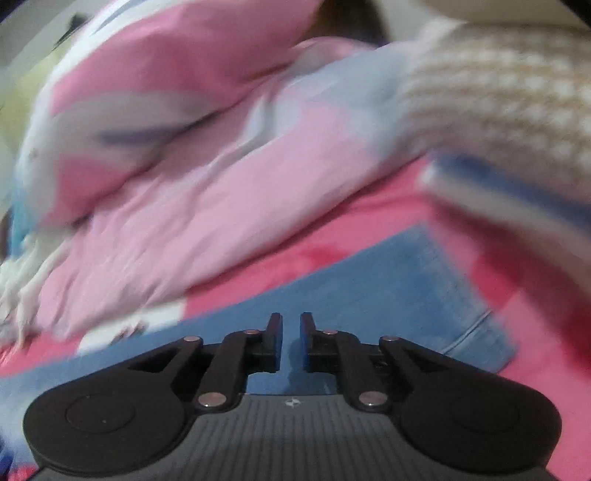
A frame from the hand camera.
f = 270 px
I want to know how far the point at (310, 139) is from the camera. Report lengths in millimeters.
272 millimeters
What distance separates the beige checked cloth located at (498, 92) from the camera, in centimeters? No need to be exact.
8 centimeters
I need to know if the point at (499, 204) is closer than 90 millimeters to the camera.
No
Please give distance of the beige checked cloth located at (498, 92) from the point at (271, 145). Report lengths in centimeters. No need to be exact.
25 centimeters
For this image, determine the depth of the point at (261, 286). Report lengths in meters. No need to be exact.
0.23 meters
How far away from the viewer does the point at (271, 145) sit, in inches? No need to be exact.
11 inches
